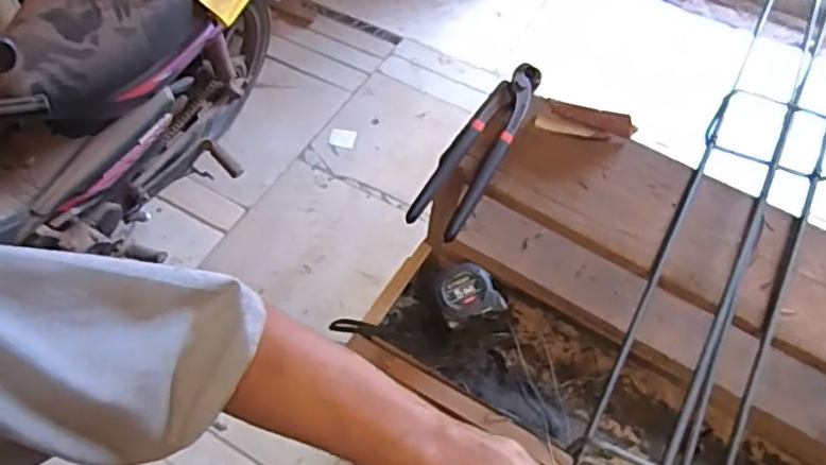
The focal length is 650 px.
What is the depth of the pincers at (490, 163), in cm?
60.7
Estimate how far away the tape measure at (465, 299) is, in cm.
67.7
